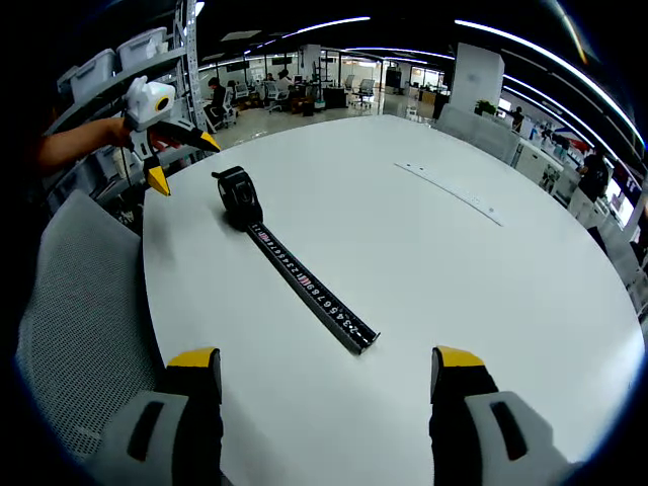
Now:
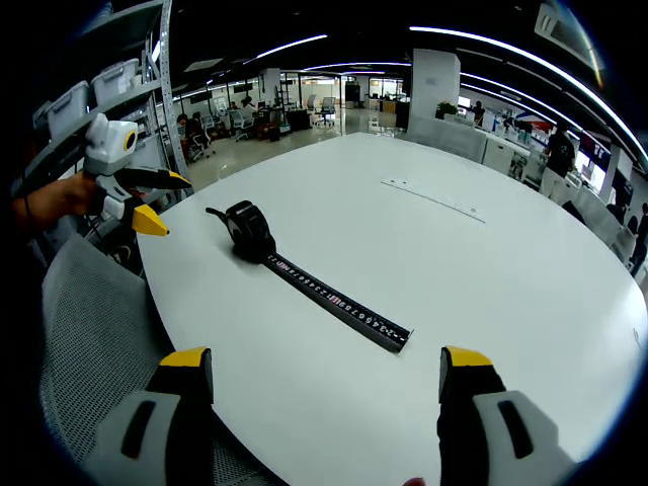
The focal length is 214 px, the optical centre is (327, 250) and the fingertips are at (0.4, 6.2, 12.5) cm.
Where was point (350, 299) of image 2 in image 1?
[320, 282]
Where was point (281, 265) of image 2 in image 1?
[263, 236]
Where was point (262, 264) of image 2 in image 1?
[246, 232]
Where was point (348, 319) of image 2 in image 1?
[313, 305]
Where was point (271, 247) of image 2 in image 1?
[258, 216]
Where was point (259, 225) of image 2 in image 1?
[245, 191]
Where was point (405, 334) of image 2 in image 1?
[371, 336]
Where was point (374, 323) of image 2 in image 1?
[338, 315]
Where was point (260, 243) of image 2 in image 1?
[246, 210]
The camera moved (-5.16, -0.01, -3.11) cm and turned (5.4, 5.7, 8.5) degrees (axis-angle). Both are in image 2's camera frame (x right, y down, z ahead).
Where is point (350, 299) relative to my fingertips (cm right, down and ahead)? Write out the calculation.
Match in image 1: (320, 282)
Lens distortion: small
With the camera's turn undone = (320, 282) rotated by (-5.4, -5.7, -8.5) degrees = (305, 306)
Shift in x = 305 - 350 = -45 px
Pixels from centre = 305 - 327 = -22 px
Depth = (focal length * move right - pixels from centre * move ahead) / shift = (214 * (-5.16) - (-22) * (-3.11)) / (-45) = (-1104.24 - 68.42) / (-45) = -1172.66 / (-45) = 26.1 cm
Right of the camera: about 2.9 cm
Down from the camera: about 6.1 cm
Offset = (right, down, depth) - fingertips = (2.9, 6.1, 26.1) - (0.4, 6.2, 12.5) = (2.5, -0.1, 13.6) cm
Between the fingers? no
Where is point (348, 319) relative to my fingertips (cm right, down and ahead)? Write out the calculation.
Match in image 1: (313, 305)
Lens distortion: small
With the camera's turn undone = (313, 305) rotated by (-5.4, -5.7, -8.5) degrees = (301, 331)
Shift in x = 301 - 348 = -47 px
Pixels from centre = 301 - 327 = -26 px
Depth = (focal length * move right - pixels from centre * move ahead) / shift = (214 * (-5.16) - (-26) * (-3.11)) / (-47) = (-1104.24 - 80.86) / (-47) = -1185.1 / (-47) = 25.2 cm
Right of the camera: about 2.6 cm
Down from the camera: about 8.5 cm
Offset = (right, down, depth) - fingertips = (2.6, 8.5, 25.2) - (0.4, 6.2, 12.5) = (2.2, 2.3, 12.7) cm
Between the fingers? no
